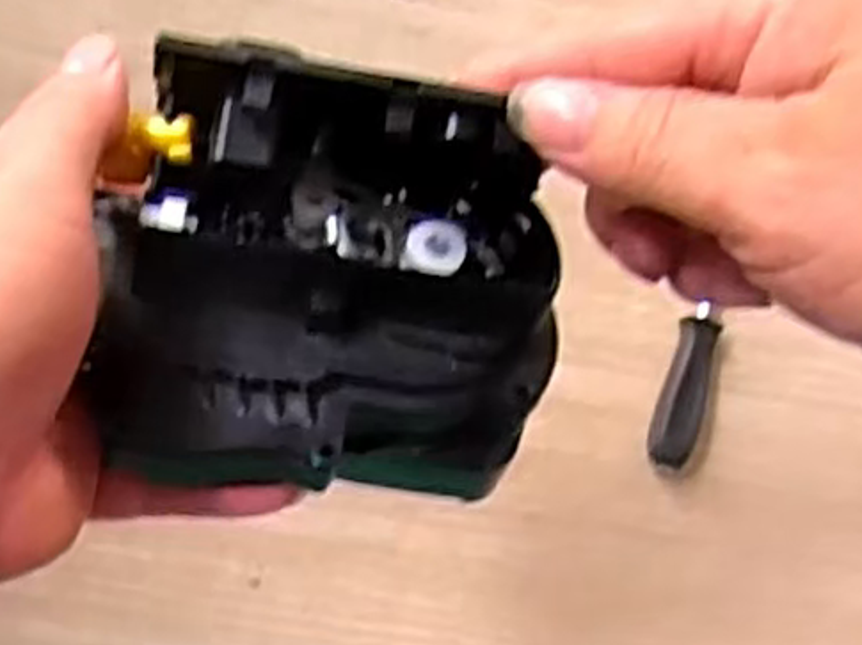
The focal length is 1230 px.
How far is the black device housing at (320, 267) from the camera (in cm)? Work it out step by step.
Edges: (102, 267), (559, 267)
Physical size: about 10.7 cm
Size in the image = 559 - 102 = 457 px
Distance from the camera = focal length * physical size / size in the image = 1230 * 10.7 / 457 = 28.8 cm
